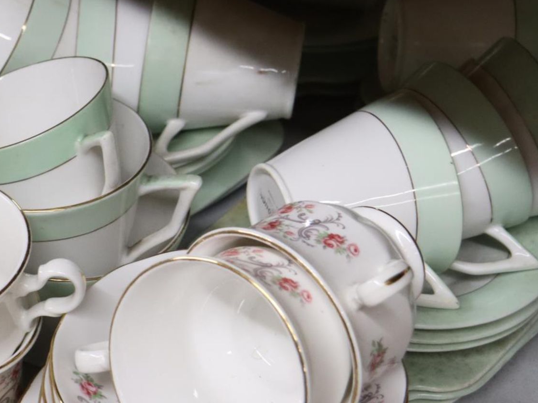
Give me a length estimate for the cup handle @ (207, 143). Measure in cm. A rough figure will do.
5 centimetres
Find the real distance, not the image one, between the teacup rim @ (36, 135) and the cup handle @ (207, 143). Measure in cm. A rough figure will do.
10 centimetres
